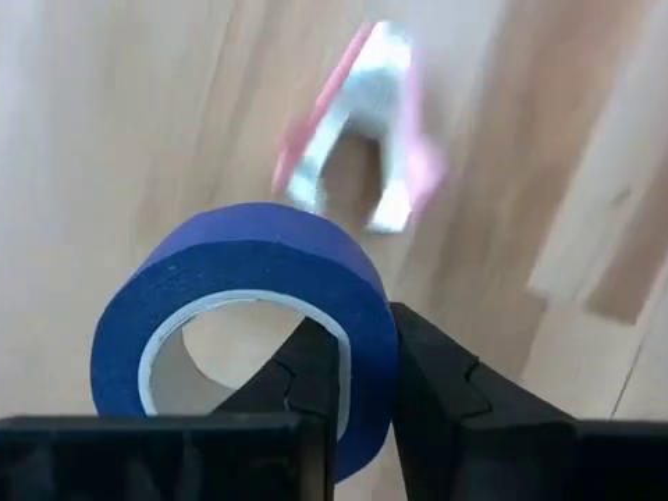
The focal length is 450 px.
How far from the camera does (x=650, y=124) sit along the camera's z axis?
0.16m

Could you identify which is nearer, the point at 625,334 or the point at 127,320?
the point at 127,320

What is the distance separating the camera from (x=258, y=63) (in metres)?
0.14

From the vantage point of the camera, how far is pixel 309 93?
145 millimetres

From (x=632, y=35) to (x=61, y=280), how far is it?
20.5 centimetres

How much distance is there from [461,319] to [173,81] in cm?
12.4

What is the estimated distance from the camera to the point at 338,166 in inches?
5.85

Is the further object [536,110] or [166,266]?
[536,110]

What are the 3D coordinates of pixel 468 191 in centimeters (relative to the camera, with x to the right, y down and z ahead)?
(4.5, -2.0, 15.4)

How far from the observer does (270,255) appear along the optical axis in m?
0.08

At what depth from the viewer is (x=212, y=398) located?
0.390ft

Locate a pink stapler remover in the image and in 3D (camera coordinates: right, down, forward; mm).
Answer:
[356,125], at (7, -39, 140)

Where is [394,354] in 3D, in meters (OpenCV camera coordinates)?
(0.011, 0.020, 0.086)

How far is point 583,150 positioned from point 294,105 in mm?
99

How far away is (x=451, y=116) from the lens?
0.15 meters

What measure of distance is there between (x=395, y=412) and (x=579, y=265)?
106 millimetres

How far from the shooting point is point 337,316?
84mm

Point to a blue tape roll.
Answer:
(247,313)

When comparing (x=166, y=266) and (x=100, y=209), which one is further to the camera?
(x=100, y=209)
